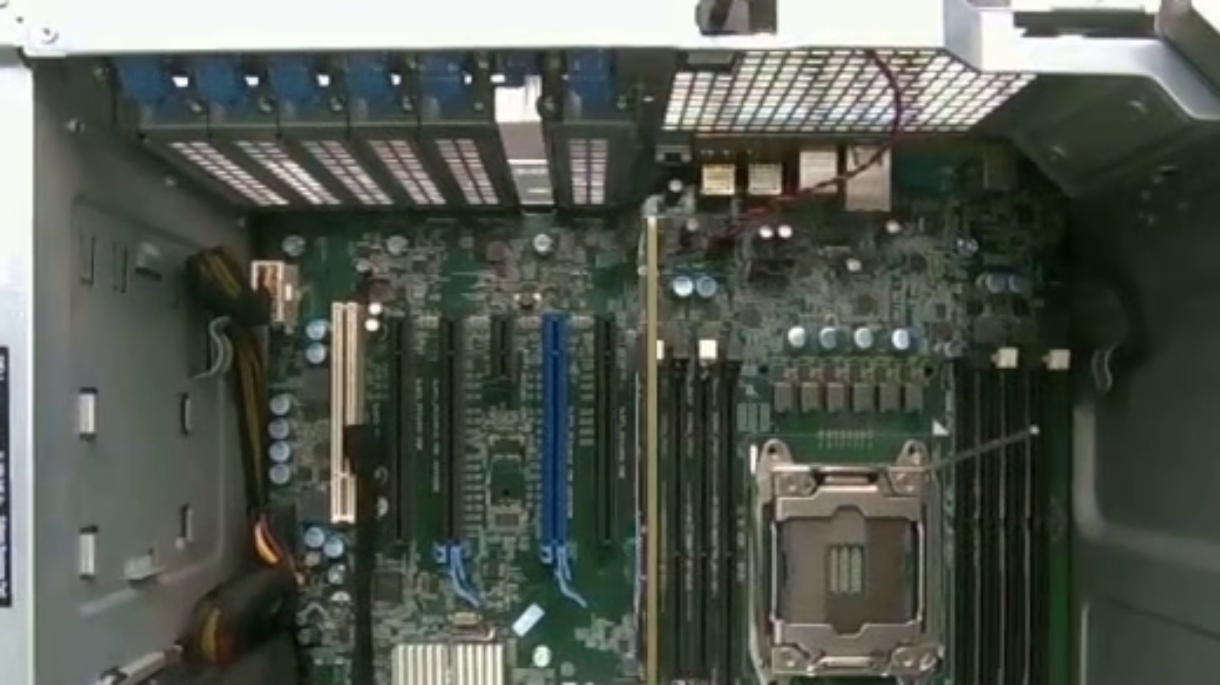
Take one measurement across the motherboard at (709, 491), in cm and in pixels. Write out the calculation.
Actual size ≈ 31.7 cm
Edge pixels: (272, 503), (1064, 483)
Size in pixels = √((1064 − 272)² + (503 − 483)²) = 792 px
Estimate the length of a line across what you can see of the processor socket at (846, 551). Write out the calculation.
Actual size ≈ 8.3 cm
Edge pixels: (846, 468), (846, 676)
Size in pixels = 676 − 468 = 208 px
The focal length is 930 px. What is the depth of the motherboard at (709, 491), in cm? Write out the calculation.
Distance = focal length × actual size ÷ size in pixels = 930 × 31.7 ÷ 792 = 37.2 cm
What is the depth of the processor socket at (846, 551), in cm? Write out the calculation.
Distance = focal length × actual size ÷ size in pixels = 930 × 8.3 ÷ 208 = 37.1 cm
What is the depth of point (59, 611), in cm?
23.7
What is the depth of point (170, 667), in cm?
29.1
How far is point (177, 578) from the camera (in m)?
0.306
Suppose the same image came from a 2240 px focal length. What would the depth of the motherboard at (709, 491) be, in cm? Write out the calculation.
Distance = focal length × actual size ÷ size in pixels = 2240 × 31.7 ÷ 792 = 89.7 cm
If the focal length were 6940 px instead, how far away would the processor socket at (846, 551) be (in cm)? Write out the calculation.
Distance = focal length × actual size ÷ size in pixels = 6940 × 8.3 ÷ 208 = 276.9 cm
